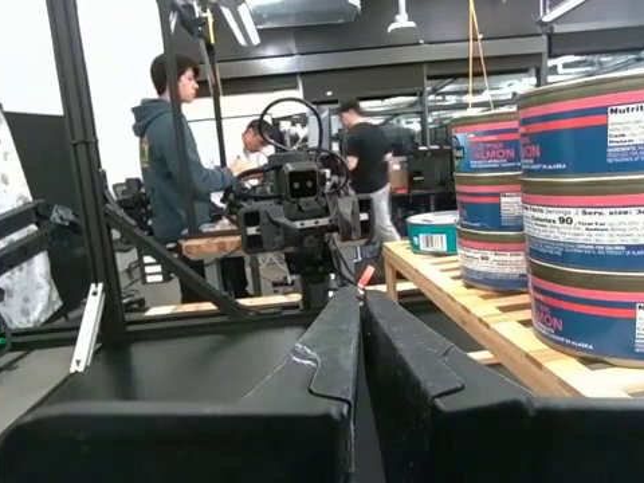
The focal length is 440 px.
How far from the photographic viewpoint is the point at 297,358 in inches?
2.76

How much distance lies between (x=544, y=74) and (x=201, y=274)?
4.11 m

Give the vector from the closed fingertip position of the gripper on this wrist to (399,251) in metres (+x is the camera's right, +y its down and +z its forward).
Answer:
(0.073, -0.007, 0.371)

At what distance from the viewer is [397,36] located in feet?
13.72

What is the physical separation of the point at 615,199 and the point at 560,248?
0.103 ft

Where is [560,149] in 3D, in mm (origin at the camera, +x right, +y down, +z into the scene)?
(102, -39, 185)

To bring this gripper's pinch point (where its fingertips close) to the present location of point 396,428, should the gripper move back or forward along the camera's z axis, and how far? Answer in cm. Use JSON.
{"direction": "back", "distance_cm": 3.3}

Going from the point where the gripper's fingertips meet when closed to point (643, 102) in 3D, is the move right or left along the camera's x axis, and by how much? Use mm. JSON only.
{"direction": "right", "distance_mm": 110}

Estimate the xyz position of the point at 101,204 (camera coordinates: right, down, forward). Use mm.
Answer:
(-368, -62, 728)

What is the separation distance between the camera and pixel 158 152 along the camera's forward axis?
2.01 metres

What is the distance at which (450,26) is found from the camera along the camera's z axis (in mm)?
4197

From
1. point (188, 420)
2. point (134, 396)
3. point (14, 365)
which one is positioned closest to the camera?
point (188, 420)

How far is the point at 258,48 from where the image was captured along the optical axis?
4.12 metres

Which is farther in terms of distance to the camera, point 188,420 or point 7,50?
point 7,50

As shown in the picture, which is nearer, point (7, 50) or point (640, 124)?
point (640, 124)

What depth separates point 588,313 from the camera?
0.19 metres

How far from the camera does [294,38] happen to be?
13.534 feet

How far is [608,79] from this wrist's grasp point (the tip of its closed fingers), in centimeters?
14.1

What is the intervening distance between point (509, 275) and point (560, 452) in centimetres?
28.3

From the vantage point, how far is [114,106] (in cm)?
386.0

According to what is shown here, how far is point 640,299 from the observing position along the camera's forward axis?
7.00 inches

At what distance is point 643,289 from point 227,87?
4384 mm

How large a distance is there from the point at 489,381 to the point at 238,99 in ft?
14.53

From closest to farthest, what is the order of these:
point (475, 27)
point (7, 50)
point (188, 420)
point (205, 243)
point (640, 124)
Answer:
point (188, 420), point (640, 124), point (205, 243), point (7, 50), point (475, 27)

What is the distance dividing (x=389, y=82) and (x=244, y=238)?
406.7 centimetres

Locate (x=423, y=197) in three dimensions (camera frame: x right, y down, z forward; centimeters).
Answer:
(104.0, -44.9, 448.8)

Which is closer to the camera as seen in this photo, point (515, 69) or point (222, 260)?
point (222, 260)
